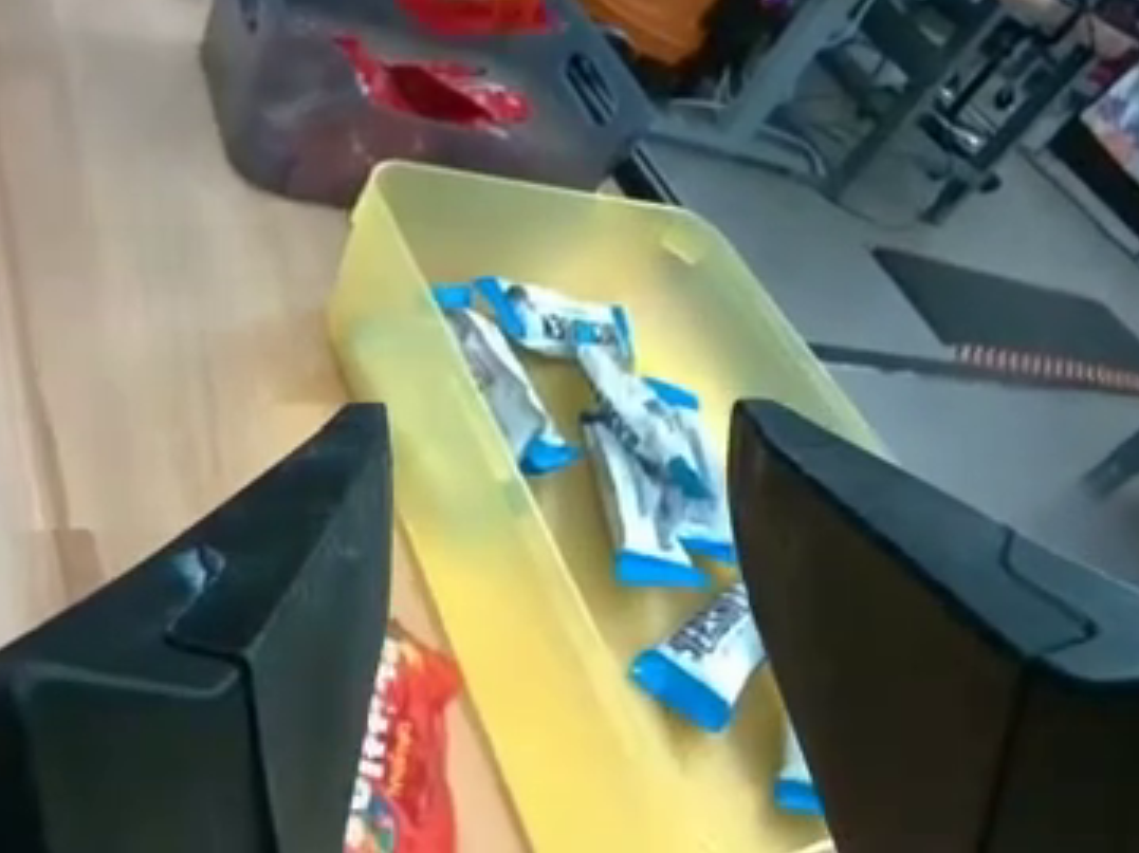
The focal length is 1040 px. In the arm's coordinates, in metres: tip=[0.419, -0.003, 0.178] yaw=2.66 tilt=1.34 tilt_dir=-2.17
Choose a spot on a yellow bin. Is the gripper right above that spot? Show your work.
Yellow bin: at (632, 784)
Where the gripper would land: below the picture
Error right in the picture ~ 0.091 m
Error up in the picture ~ 0.052 m
Picture right, in the arm's axes = (cos(yaw), sin(yaw)) = (cos(2.66), sin(2.66)) = (-0.886, 0.463)
Picture up, in the arm's axes = (-sin(yaw), cos(yaw)) = (-0.463, -0.886)
Move = error right * picture right + error up * picture up = 0.091 * (-0.886, 0.463) + 0.052 * (-0.463, -0.886) = (-0.105, -0.004) m
Goal = tip + move = (0.419, -0.003) + (-0.105, -0.004) = (0.314, -0.007) m
Distance to move = sqrt((-0.105)**2 + (-0.004)**2) = 0.105 m
Lined up (within 0.02 m)? 0.105 >= 0.02, so no
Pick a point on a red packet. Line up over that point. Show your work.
Red packet: at (490, 4)
Where the gripper would land: below the picture
Error right in the picture ~ 0.027 m
Error up in the picture ~ 0.361 m
Picture right, in the arm's axes = (cos(yaw), sin(yaw)) = (cos(2.66), sin(2.66)) = (-0.886, 0.463)
Picture up, in the arm's axes = (-sin(yaw), cos(yaw)) = (-0.463, -0.886)
Move = error right * picture right + error up * picture up = 0.027 * (-0.886, 0.463) + 0.361 * (-0.463, -0.886) = (-0.191, -0.307) m
Goal = tip + move = (0.419, -0.003) + (-0.191, -0.307) = (0.228, -0.310) m
Distance to move = sqrt((-0.191)**2 + (-0.307)**2) = 0.362 m
Already lined up (within 0.02 m)? 0.362 >= 0.02, so no
